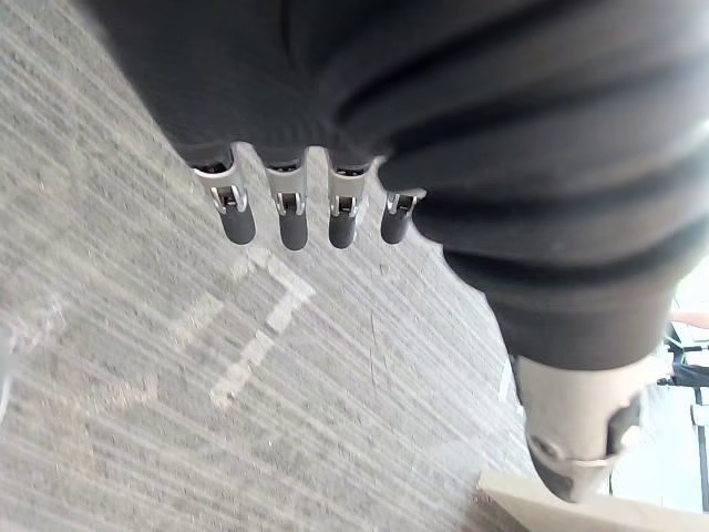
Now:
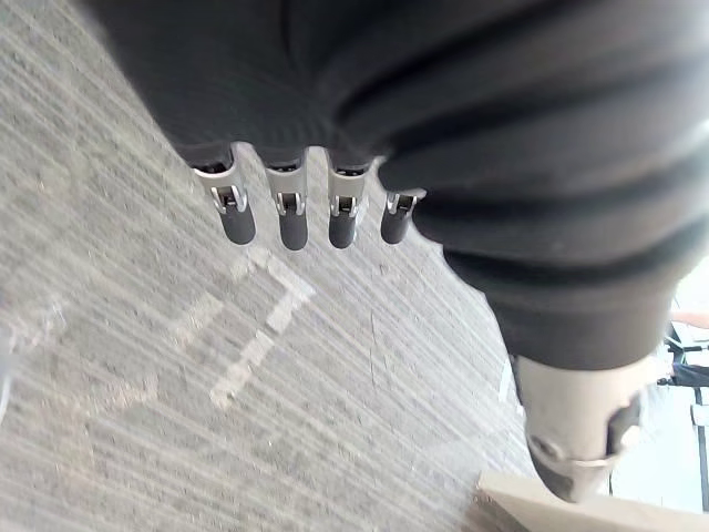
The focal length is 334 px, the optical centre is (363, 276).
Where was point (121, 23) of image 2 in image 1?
on the gripper
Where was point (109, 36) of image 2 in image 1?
on the gripper
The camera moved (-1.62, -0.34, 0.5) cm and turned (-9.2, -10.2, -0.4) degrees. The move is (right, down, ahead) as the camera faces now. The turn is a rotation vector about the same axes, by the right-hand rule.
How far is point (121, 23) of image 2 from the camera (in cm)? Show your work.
Match in image 1: it moves with the camera, so can't triangulate
Estimated depth ≈ 6.4 cm
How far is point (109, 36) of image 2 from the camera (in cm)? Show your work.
Match in image 1: it moves with the camera, so can't triangulate
Estimated depth ≈ 6.7 cm
